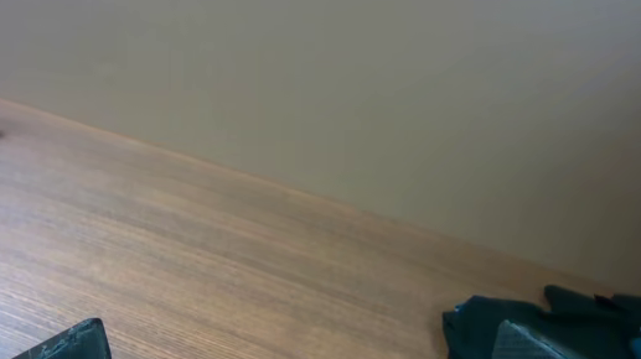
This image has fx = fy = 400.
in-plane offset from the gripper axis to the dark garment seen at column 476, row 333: right 15.8 centimetres; down 21.2 centimetres
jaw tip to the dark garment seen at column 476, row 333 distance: 34.6 centimetres
